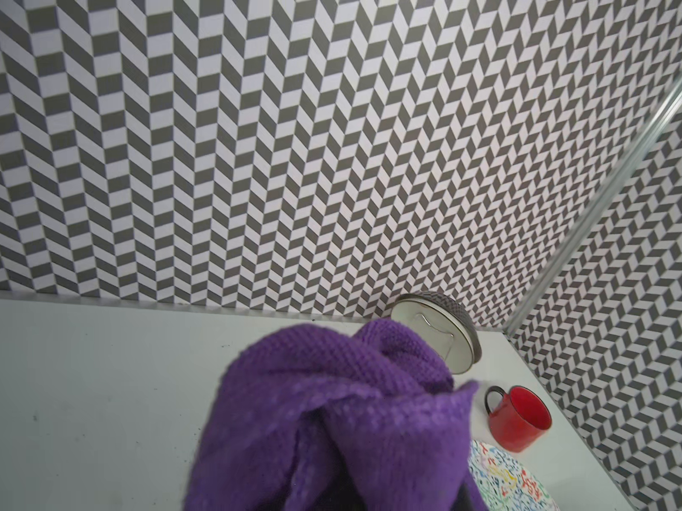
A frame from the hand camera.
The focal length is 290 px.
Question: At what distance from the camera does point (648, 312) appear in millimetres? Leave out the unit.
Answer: 551

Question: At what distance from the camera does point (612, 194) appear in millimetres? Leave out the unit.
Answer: 628

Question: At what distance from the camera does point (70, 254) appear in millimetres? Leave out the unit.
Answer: 484

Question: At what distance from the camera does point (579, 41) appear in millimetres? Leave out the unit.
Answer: 447

